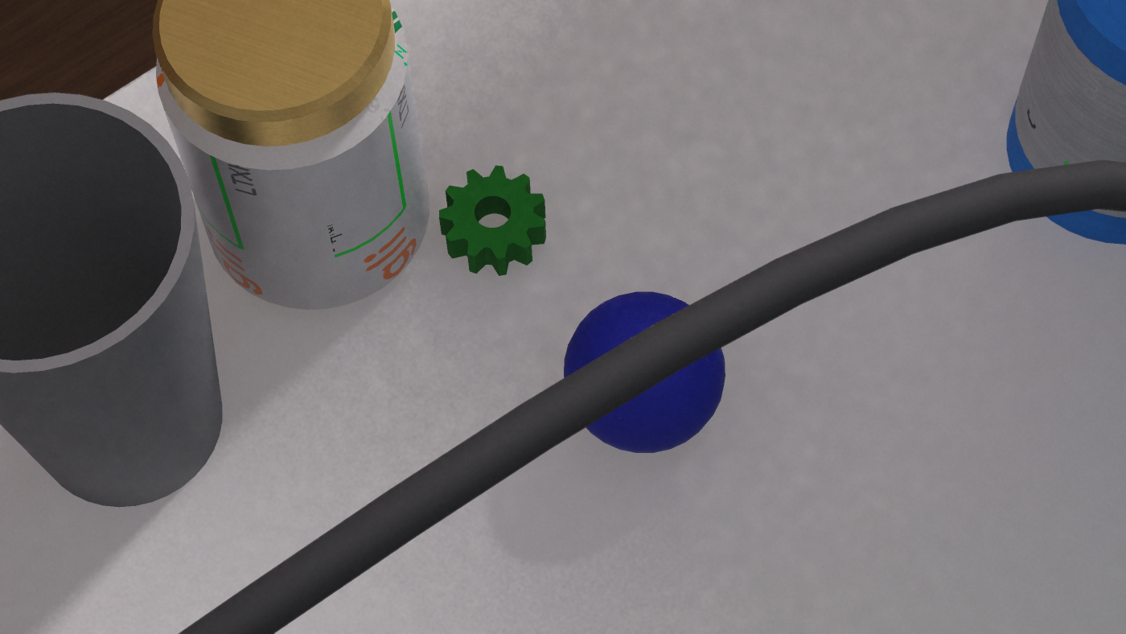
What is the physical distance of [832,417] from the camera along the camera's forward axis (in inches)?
22.65

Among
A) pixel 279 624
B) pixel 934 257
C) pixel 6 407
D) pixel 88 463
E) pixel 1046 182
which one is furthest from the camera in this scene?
pixel 934 257

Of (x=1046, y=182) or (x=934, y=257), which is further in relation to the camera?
(x=934, y=257)

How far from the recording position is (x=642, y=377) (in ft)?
1.063

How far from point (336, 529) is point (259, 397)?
267mm

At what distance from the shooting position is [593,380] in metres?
0.323

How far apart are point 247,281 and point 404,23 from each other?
0.103 metres

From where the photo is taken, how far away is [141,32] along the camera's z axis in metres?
1.080

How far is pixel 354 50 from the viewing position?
50.9 centimetres

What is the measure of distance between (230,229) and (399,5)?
116 mm

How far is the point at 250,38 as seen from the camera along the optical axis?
0.511m

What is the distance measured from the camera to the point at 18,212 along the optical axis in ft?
1.724

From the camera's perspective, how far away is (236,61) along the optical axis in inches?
20.02

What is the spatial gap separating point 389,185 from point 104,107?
8.4 centimetres

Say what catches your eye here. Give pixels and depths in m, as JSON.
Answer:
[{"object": "cup", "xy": [84, 282], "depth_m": 0.559}, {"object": "gear", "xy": [501, 237], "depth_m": 0.590}]

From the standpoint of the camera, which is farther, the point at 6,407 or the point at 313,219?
the point at 313,219

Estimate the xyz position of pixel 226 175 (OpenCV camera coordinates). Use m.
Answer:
(-0.084, -0.035, 0.526)

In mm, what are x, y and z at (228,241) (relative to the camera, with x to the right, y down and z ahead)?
(-90, -20, 565)
